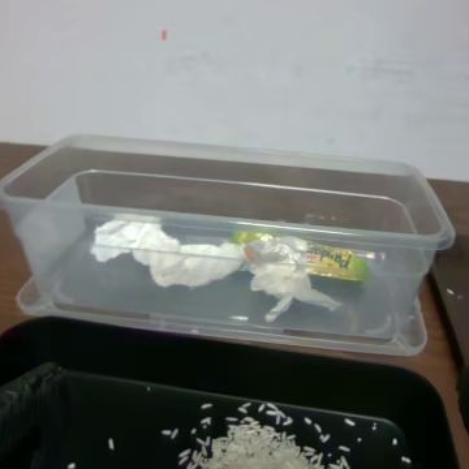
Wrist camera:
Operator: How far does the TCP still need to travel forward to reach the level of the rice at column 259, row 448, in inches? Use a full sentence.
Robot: Depth-wise, along the approach, the rice at column 259, row 448 lies in front of the fingers by 3.9in.
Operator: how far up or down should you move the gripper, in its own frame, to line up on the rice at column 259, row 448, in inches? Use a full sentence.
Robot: The up/down move of the end effector in its own frame that lines it up with the rice at column 259, row 448 is 6.0in down.
